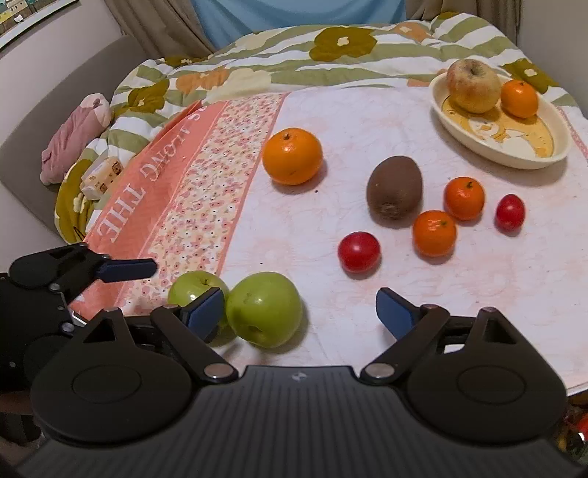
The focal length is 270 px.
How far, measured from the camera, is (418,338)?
0.070 m

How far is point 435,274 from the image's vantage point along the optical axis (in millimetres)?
195

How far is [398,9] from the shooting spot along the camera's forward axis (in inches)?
41.99

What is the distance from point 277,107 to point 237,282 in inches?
10.71

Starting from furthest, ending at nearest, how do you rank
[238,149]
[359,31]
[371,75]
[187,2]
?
[187,2] → [359,31] → [371,75] → [238,149]

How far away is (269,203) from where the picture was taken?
0.919 feet

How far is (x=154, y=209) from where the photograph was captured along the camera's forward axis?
31.1cm

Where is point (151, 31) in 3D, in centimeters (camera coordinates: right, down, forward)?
(-85.6, -113.9, 112.6)

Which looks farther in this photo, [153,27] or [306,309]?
[153,27]

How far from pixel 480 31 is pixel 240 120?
1.059 m

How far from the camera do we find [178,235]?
0.933ft

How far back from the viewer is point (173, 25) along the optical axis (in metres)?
1.113

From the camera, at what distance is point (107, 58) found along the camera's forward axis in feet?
3.180

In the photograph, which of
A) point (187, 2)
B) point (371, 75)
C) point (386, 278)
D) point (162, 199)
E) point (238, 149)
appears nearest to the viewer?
point (386, 278)

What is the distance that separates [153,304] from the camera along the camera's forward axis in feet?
0.792

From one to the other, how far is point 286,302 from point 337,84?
73.7 cm

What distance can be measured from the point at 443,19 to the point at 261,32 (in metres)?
0.864

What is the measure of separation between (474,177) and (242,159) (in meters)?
0.270

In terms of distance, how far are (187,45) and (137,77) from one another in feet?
1.404

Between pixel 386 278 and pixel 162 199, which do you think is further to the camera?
pixel 162 199

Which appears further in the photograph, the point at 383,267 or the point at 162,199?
the point at 162,199

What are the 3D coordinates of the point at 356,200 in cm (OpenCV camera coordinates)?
(5.5, -2.3, 25.4)

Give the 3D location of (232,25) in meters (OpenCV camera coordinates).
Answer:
(-0.386, -1.181, 1.270)
